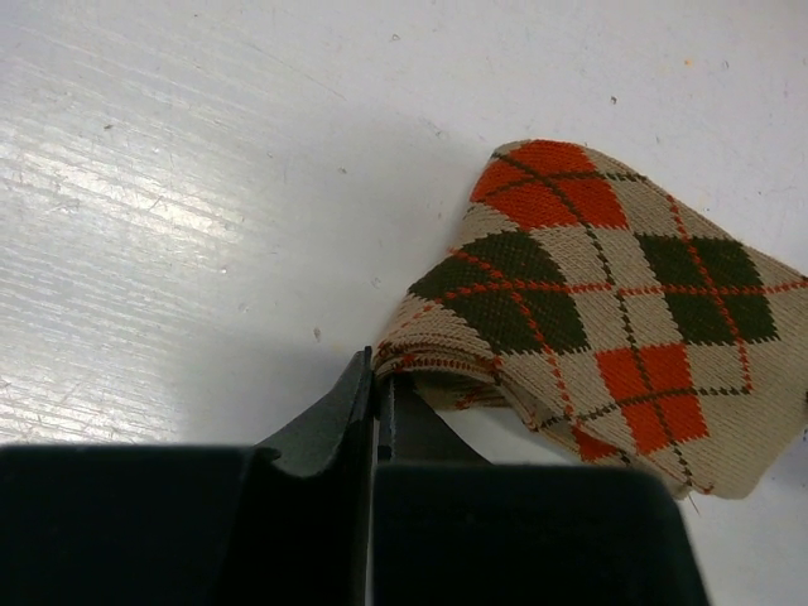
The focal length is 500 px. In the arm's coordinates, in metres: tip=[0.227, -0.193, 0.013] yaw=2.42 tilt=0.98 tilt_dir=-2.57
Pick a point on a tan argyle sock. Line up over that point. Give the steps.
Tan argyle sock: pixel (590, 306)
Going straight down, the gripper lands at: (382, 364)
Gap right in the picture ≈ 0.049 m
Gap up in the picture ≈ 0.017 m
Picture right, in the arm's axes = (cos(yaw), sin(yaw)) = (cos(2.42), sin(2.42)) = (-0.751, 0.661)
Picture up, in the arm's axes = (-sin(yaw), cos(yaw)) = (-0.661, -0.751)
Move = gap right × picture right + gap up × picture up = 0.049 × (-0.751, 0.661) + 0.017 × (-0.661, -0.751) = (-0.048, 0.020) m
Goal = tip + move = (0.227, -0.193) + (-0.048, 0.020) = (0.179, -0.173) m
Distance to move = √((-0.048)² + 0.020²) = 0.052 m
Lined up before moving (within 0.02 m)? 0.052 ≥ 0.02, so no
